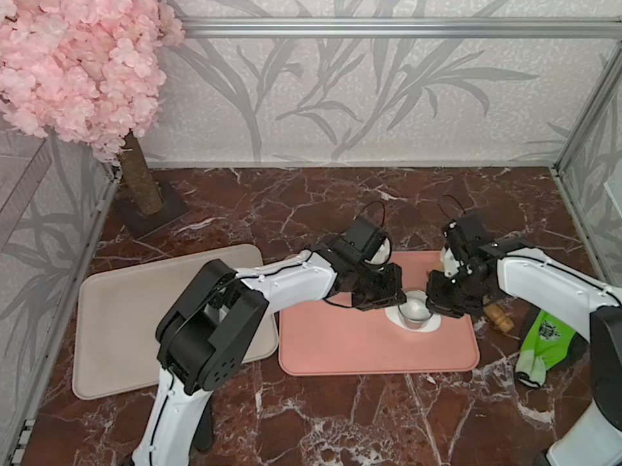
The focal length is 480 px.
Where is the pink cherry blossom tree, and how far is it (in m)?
(70, 36), 0.700 m
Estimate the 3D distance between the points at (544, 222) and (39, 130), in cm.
104.4
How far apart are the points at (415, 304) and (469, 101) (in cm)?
50.7
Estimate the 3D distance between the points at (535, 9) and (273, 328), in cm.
82.6
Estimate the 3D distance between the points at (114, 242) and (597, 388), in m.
0.962
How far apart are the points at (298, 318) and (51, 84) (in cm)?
59.2
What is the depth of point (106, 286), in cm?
100.4
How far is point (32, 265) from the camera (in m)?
0.951
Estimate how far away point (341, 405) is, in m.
0.854
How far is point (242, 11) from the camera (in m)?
0.955
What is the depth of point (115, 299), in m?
0.981
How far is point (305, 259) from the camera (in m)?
0.694
